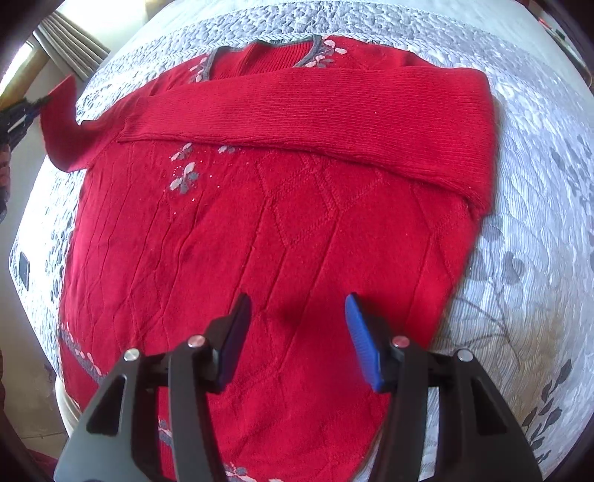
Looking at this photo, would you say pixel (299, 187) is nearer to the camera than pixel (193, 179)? yes
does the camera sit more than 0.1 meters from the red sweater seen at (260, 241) yes
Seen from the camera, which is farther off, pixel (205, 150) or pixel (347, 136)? pixel (205, 150)
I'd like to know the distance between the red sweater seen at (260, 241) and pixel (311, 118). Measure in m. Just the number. 0.107
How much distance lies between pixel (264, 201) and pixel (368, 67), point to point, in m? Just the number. 0.183
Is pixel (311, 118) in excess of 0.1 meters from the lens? yes
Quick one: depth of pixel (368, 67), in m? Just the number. 0.177
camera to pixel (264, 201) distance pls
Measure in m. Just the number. 0.163
